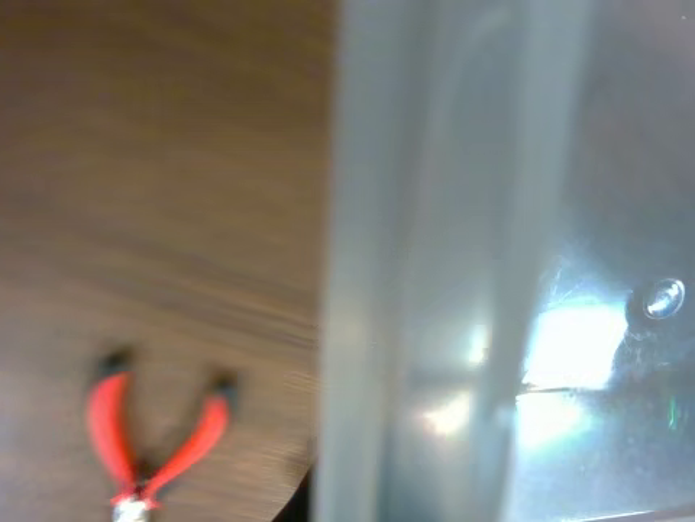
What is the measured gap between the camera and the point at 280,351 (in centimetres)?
28.1

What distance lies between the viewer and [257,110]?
10.60 inches

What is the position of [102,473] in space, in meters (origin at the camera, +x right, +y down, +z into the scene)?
(-0.137, 0.119, 0.271)

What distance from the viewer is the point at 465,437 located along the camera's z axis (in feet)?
1.01

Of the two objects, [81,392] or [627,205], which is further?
[627,205]

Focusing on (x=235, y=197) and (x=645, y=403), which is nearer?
(x=235, y=197)

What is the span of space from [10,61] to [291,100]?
141 mm

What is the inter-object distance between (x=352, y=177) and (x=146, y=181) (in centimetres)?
11.4

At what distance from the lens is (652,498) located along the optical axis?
0.34 meters

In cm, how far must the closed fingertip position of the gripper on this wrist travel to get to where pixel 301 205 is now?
19.6

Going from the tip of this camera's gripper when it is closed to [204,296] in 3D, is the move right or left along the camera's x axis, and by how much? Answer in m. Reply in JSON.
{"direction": "left", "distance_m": 0.086}

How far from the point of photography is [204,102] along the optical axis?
0.27 meters

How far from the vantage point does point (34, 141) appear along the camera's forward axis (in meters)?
0.25

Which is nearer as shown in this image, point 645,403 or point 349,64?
point 349,64

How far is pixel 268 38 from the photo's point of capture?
268mm

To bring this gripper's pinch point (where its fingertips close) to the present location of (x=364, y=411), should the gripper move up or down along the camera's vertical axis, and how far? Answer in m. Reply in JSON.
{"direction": "down", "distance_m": 0.060}

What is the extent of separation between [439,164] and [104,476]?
0.27 meters

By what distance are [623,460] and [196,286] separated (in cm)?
32.1

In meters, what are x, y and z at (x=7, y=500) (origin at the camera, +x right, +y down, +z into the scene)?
(-0.183, 0.130, 0.264)

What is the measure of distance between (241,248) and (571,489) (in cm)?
28.3

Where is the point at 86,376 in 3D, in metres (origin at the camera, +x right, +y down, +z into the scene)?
(-0.143, 0.063, 0.266)

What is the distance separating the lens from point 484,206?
29.6 centimetres

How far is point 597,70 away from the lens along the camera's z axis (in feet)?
0.99

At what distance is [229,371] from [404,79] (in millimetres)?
202

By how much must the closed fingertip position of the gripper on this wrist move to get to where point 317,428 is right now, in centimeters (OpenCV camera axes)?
(-2.3, 6.8, 19.4)
